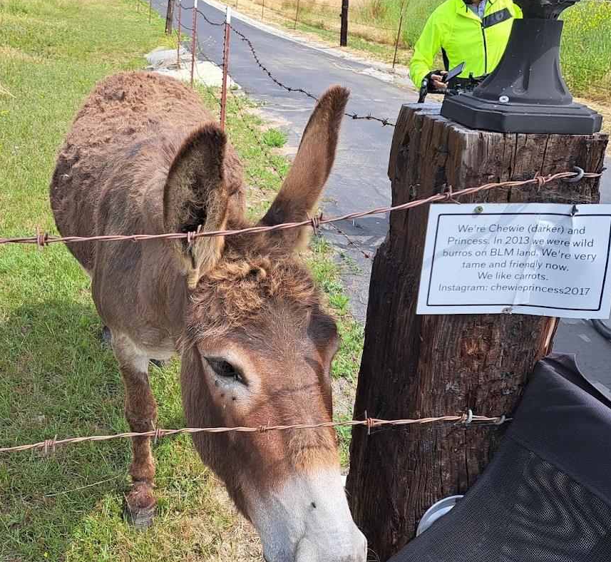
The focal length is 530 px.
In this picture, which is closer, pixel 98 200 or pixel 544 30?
pixel 544 30

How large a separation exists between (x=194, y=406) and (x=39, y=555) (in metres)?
1.56

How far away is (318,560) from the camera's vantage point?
1.39 meters

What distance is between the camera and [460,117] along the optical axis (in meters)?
1.45

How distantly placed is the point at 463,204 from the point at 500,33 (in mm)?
4191

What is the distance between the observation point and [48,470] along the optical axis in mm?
3093

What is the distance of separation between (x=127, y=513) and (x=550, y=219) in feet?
8.84

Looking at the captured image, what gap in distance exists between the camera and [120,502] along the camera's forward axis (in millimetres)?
3010

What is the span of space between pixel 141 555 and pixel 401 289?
2.10 meters

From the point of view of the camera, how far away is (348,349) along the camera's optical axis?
14.0ft

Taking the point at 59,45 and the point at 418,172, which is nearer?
the point at 418,172

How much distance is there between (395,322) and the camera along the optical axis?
1.71 m

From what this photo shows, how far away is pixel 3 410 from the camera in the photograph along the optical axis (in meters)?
3.45

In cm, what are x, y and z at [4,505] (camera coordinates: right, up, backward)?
(-167, -125, -289)

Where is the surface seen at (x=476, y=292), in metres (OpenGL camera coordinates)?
(0.48, -0.03, -1.48)

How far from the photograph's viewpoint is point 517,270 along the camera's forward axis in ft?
4.85

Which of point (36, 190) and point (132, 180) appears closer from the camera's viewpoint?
point (132, 180)

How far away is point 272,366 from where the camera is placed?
161 centimetres

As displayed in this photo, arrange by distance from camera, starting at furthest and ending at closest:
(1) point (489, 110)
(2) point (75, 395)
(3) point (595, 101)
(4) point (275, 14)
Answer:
(4) point (275, 14) → (3) point (595, 101) → (2) point (75, 395) → (1) point (489, 110)

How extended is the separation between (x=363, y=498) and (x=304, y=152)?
1.32 meters

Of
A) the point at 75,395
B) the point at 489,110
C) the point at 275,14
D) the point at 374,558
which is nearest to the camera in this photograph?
the point at 489,110

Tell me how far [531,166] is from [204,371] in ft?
3.85

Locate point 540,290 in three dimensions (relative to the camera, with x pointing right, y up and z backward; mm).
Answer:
(657, -27, -1496)
